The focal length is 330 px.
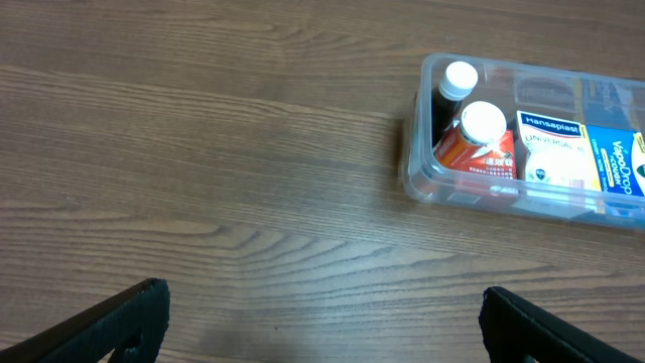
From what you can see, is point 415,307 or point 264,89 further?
point 264,89

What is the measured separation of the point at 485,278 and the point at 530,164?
0.129m

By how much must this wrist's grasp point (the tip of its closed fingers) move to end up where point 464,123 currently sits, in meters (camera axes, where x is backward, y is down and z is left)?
(-0.153, -0.078, -0.107)

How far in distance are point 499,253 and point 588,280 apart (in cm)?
10.1

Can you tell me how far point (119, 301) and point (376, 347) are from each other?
0.945ft

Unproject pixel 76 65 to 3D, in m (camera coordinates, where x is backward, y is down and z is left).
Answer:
(-0.399, -0.145, 0.306)

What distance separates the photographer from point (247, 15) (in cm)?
44.9

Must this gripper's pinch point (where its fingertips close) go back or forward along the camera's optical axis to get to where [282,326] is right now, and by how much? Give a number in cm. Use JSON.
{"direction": "forward", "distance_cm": 21.8}

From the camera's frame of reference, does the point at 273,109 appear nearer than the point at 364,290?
No

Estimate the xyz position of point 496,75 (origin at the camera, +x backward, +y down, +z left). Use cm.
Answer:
(-32.8, -10.8, -17.3)

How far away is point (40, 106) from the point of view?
376 millimetres

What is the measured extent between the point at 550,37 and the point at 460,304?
1.374 ft

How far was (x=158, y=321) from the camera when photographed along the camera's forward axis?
0.090m

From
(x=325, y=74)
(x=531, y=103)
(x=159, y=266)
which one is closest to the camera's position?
(x=159, y=266)

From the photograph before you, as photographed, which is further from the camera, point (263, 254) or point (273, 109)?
point (273, 109)

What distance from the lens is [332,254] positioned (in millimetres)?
341

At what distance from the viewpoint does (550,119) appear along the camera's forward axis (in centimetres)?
36.8

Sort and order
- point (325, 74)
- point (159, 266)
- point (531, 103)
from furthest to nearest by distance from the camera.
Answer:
1. point (325, 74)
2. point (531, 103)
3. point (159, 266)

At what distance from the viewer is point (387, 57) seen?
441 mm

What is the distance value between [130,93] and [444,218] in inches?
15.64

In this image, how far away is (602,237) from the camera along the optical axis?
0.373 meters

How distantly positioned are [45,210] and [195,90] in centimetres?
20.2

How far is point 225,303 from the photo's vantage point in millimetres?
316

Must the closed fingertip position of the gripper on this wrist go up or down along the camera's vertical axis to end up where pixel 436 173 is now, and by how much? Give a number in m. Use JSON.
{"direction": "up", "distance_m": 0.041}

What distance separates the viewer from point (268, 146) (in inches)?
14.96

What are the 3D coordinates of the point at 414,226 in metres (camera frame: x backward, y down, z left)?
(-0.360, 0.048, -0.099)

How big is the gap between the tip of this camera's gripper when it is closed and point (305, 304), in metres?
0.243
